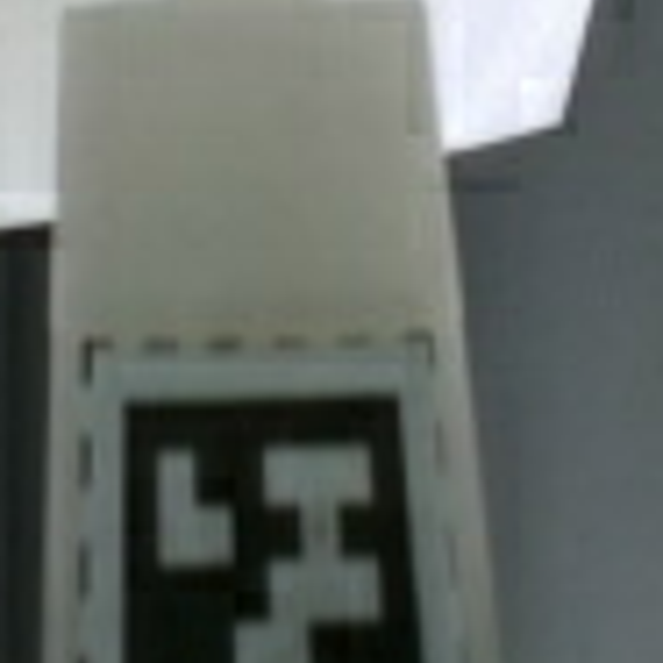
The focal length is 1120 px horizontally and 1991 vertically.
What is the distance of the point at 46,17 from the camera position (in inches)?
5.21

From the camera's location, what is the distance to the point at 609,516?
0.892 ft

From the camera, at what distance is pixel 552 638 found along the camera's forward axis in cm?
29.7

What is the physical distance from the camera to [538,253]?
220 mm

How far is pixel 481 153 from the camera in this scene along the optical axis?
203mm

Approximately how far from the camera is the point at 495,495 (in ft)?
0.850

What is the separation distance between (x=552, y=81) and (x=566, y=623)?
6.07 inches

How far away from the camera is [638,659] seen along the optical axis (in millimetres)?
311

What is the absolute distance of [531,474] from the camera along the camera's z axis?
10.13 inches

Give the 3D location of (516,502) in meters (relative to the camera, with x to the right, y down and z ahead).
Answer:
(0.041, 0.022, 0.262)

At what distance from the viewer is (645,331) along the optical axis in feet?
0.784

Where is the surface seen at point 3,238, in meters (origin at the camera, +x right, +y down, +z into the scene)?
(-0.057, -0.009, 0.192)

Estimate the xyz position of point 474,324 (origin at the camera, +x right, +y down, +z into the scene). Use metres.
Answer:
(0.028, -0.001, 0.228)
